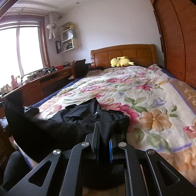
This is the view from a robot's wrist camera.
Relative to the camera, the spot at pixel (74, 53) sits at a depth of 7.4 feet.
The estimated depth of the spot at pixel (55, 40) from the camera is 6.4 feet.
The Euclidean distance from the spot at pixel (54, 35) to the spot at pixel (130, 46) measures 5.8 feet.
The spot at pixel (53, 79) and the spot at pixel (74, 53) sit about 3.4 feet from each other.
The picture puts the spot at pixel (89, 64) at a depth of 7.0 feet.
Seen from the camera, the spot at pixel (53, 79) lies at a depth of 5.4 feet.
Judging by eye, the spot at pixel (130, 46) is 5.5 feet from the camera.
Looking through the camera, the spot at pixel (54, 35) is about 5.4 feet away.
